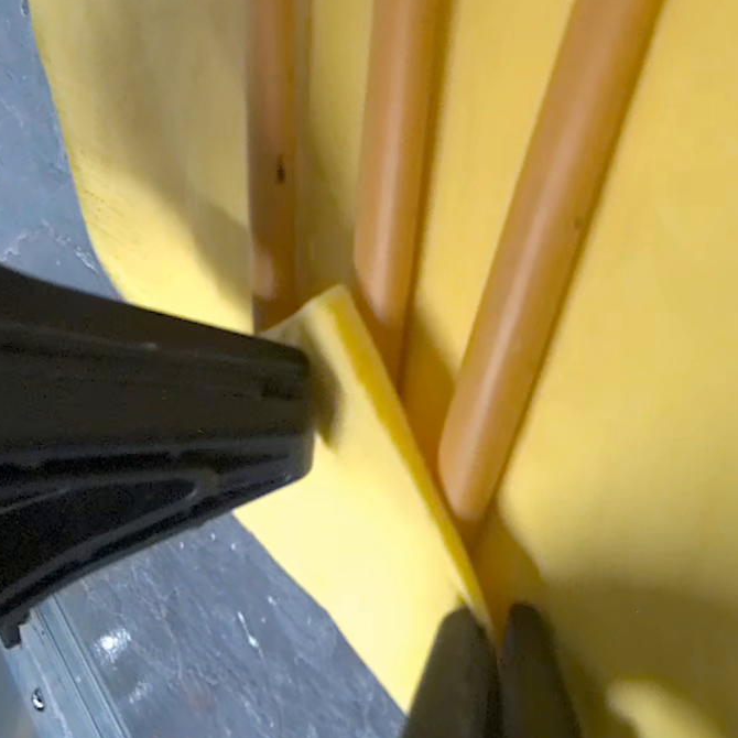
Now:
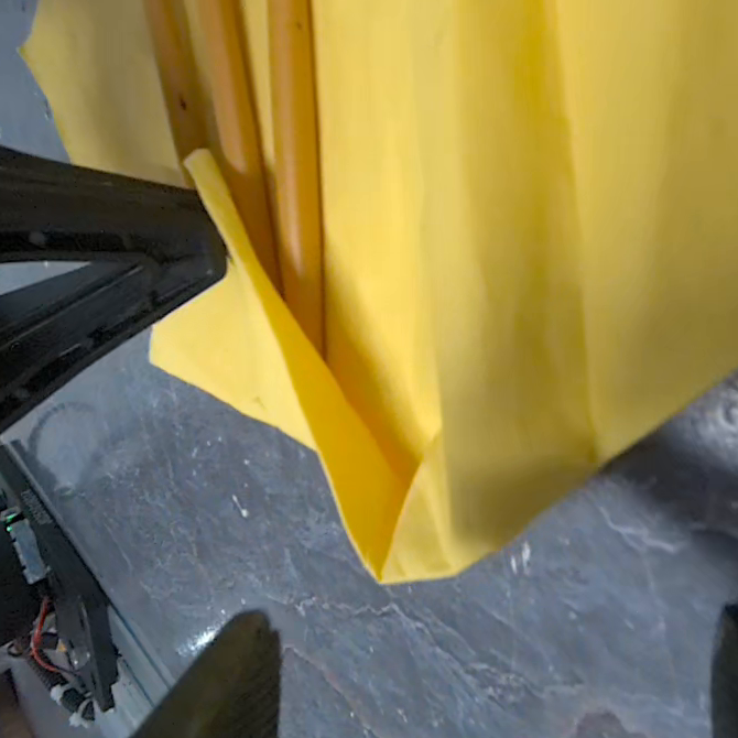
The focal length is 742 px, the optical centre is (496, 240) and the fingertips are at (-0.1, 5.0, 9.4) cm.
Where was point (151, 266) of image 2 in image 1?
[206, 475]
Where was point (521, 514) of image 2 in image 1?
out of view
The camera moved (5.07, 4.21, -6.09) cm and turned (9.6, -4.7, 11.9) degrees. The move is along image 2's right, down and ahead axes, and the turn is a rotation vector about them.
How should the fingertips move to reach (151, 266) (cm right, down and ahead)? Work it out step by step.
In image 1: (206, 475)
Lens distortion: small
Without the rotation = (206, 475) rotated by (-9.6, 4.7, -11.9) degrees = (325, 665)
Disparity in y = 665 − 266 = 399 px
Pixels from centre = 665 − 240 = 425 px
Depth = (focal length × move down − pixels from centre × move ahead) ÷ disparity = (742 × 4.21 − 425 × (-6.09)) ÷ 399 = (3123.82 − (-2588.25)) ÷ 399 = 5712.07 ÷ 399 = 14.3 cm
Right of the camera = (x − centre x) × depth ÷ focal length = (151 − 496) × 14.3 ÷ 742 = -6.6 cm
Down from the camera = (y − centre y) × depth ÷ focal length = (266 − 240) × 14.3 ÷ 742 = 0.5 cm
Offset = (right, down, depth) − fingertips = (-6.6, 0.5, 14.3) − (-0.1, 5.0, 9.4) = (-6.5, -4.5, 4.9) cm
Between the fingers? no
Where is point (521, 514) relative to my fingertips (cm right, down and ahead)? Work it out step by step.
In image 1: out of view, so can't triangulate
Estimated depth ≈ 10.3 cm
Right of the camera ≈ 0.4 cm
Down from the camera ≈ 3.6 cm
Offset = (right, down, depth) − fingertips = (0.4, 3.6, 10.3) − (-0.1, 5.0, 9.4) = (0.5, -1.4, 0.9) cm
Between the fingers? maybe
